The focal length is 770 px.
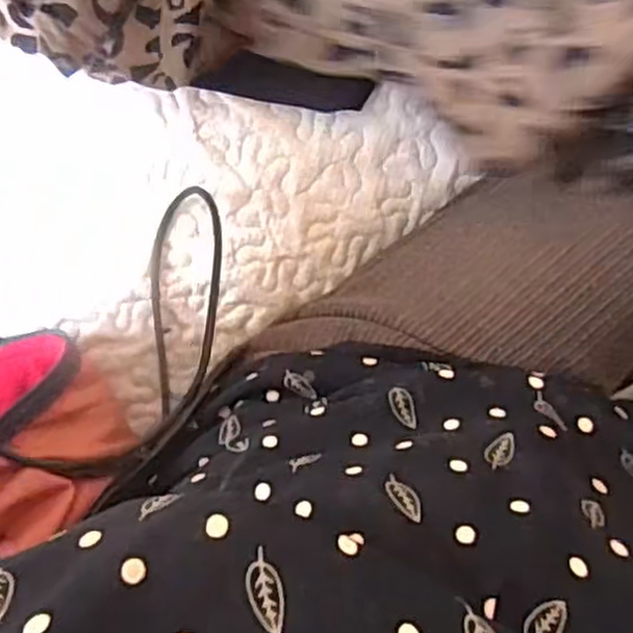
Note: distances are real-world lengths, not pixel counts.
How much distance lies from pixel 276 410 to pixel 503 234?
15.3cm

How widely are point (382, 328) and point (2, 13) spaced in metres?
0.289

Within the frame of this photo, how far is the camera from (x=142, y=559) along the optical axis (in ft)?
0.663

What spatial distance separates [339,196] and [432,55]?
0.109 meters

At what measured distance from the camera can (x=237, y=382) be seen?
15.43 inches

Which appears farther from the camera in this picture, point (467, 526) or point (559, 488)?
point (559, 488)

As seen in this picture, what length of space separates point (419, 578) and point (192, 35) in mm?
301

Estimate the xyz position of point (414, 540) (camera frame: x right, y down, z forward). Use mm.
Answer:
(31, 71, 257)

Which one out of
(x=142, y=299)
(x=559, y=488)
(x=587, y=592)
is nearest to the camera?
(x=587, y=592)

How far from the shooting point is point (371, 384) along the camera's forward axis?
0.348 meters

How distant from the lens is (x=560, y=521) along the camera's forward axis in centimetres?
27.6

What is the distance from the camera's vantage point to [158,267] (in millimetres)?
483

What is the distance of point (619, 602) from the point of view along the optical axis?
0.263 metres

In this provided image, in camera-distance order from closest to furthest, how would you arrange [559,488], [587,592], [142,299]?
[587,592], [559,488], [142,299]

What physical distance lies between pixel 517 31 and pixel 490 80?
0.028 meters

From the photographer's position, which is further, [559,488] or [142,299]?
[142,299]

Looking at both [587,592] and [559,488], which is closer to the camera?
[587,592]

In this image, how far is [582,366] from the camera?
16.27 inches

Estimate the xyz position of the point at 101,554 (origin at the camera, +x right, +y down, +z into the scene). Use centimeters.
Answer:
(-5.7, 6.2, 20.8)

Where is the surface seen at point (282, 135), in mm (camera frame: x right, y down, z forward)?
(-22, -114, 471)

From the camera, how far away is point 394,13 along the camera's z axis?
40.7 cm

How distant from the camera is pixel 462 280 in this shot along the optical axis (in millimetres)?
404

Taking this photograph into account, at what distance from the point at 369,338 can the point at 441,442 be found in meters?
0.106
